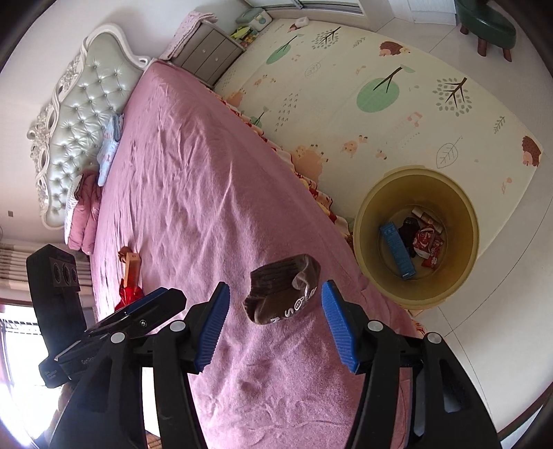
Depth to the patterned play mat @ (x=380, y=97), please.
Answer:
64 cm
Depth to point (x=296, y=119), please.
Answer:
86 cm
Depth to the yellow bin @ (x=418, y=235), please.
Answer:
53 cm
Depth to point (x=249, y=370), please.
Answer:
23 cm
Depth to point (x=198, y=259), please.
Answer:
32 cm
